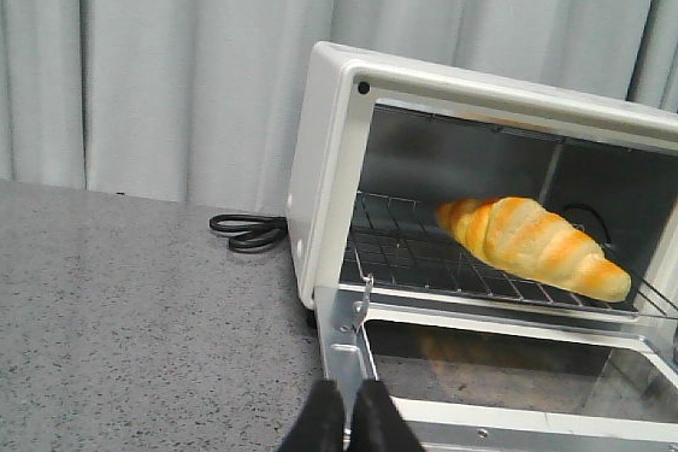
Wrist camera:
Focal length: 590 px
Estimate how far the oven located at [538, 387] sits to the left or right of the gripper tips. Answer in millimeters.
It comes to 144 mm to the right.
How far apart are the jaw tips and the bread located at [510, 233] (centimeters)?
34.2 cm.
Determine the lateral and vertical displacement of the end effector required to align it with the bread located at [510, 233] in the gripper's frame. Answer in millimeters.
Shift 121 mm to the right and 66 mm down.
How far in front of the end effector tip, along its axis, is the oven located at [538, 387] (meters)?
0.282 m or so.
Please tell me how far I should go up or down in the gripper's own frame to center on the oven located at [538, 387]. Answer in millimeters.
In the tool frame, the vertical correction needed to align with the oven located at [538, 387] is 176 mm down.
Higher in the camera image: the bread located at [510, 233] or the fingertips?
In the camera image, the bread located at [510, 233] appears higher than the fingertips.
